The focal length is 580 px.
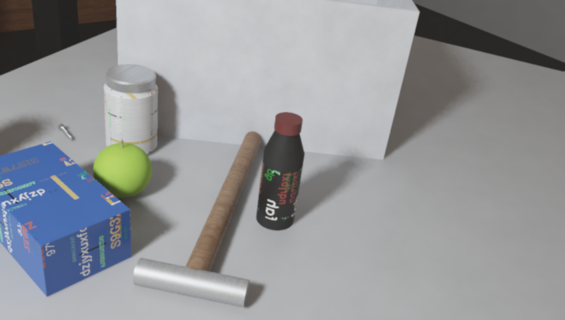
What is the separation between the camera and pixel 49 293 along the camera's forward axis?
1.798 feet

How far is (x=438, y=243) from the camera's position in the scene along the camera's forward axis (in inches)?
27.30

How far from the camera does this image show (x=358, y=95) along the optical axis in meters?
0.79

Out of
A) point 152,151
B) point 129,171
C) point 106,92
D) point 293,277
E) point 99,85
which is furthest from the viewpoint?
point 99,85

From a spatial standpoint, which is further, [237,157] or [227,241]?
[237,157]

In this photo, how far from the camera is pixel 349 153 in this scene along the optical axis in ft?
2.76

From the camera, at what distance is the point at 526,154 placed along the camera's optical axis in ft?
3.01

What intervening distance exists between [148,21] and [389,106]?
34.1 centimetres

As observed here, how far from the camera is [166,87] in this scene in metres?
0.79

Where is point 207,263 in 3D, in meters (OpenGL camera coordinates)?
(-0.075, -0.104, -0.584)

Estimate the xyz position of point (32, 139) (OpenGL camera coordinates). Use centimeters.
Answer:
(-33.5, 2.7, -78.0)

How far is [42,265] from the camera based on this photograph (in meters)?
0.53

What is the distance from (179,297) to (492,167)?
1.723 feet

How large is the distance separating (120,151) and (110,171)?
0.087 feet

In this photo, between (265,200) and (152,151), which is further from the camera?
(152,151)

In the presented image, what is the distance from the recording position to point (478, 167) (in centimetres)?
86.2

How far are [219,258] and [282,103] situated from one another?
0.26m

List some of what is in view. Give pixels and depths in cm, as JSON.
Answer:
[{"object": "hammer", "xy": [207, 245], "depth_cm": 60.1}, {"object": "bottle", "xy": [281, 173], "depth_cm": 63.5}, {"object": "jar", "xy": [131, 106], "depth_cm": 72.6}, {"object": "box", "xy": [59, 219], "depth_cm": 55.0}]
